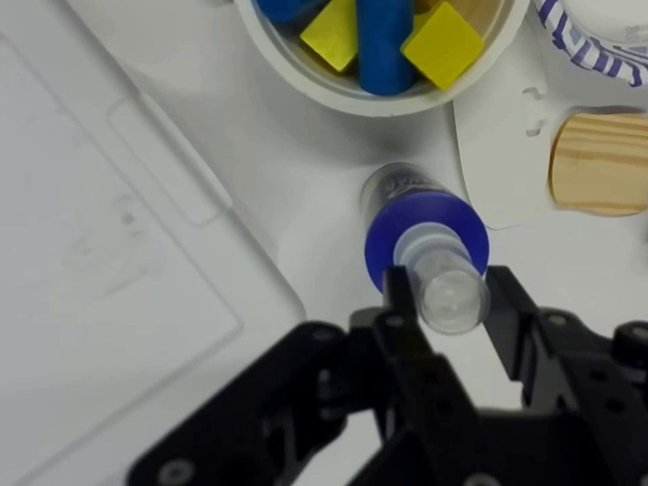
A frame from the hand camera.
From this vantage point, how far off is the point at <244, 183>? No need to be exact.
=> around 34 centimeters
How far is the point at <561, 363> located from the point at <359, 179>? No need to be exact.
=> around 24 centimeters
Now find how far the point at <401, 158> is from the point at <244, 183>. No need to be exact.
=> around 11 centimeters
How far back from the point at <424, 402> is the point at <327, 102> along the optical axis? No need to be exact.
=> around 17 centimeters
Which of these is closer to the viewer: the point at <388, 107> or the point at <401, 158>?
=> the point at <388, 107>
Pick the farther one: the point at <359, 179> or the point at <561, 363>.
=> the point at <359, 179>
